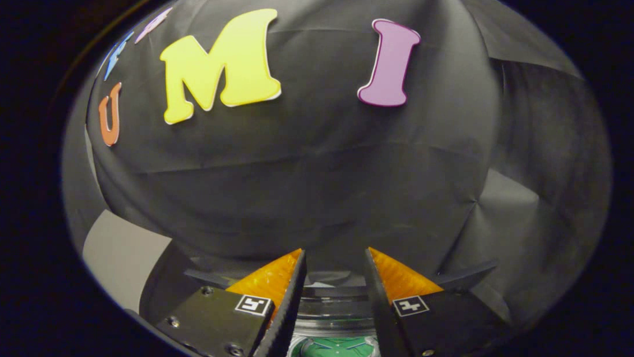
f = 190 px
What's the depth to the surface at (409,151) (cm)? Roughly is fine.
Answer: Around 51 cm.
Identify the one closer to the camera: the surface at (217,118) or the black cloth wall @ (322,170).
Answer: That's the surface at (217,118).
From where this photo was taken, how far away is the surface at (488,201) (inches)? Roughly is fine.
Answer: The depth is 15 in.
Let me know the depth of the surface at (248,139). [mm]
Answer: Roughly 464 mm.
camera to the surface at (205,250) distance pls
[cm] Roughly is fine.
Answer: Close to 79 cm.
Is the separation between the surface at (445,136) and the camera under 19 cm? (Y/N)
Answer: N
